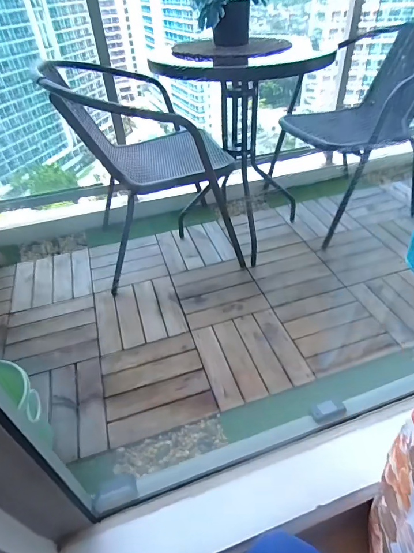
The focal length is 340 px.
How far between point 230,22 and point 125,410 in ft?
3.807

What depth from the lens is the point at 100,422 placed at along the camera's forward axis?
2.944 ft

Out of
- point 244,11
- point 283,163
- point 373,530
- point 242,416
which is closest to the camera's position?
point 373,530

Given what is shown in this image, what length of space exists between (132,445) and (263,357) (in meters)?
0.432

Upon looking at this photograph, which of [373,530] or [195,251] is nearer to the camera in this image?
[373,530]

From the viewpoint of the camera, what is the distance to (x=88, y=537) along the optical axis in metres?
0.603

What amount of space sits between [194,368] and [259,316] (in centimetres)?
28.5

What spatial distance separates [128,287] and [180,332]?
0.914 ft

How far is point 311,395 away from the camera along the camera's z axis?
0.910 meters

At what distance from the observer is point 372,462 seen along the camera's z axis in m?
0.655

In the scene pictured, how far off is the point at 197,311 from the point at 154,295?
17.2 cm

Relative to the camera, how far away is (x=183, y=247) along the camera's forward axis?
4.597 feet

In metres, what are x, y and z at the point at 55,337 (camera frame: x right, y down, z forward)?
(-0.489, 0.196, 1.103)

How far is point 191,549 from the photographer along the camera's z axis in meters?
0.621

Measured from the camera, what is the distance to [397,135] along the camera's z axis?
125.3 centimetres

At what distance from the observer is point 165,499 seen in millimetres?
659

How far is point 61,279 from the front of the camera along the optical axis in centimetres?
128.0

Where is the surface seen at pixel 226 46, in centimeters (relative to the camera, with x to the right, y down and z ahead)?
(6.2, -71.5, 106.3)

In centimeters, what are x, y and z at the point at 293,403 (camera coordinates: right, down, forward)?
(23.0, 33.6, 90.7)

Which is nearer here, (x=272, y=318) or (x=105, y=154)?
(x=105, y=154)

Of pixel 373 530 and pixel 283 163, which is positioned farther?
pixel 283 163

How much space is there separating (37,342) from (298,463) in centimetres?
84.5

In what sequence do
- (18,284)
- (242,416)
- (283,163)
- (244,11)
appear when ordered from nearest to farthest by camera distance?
(242,416) < (244,11) < (18,284) < (283,163)
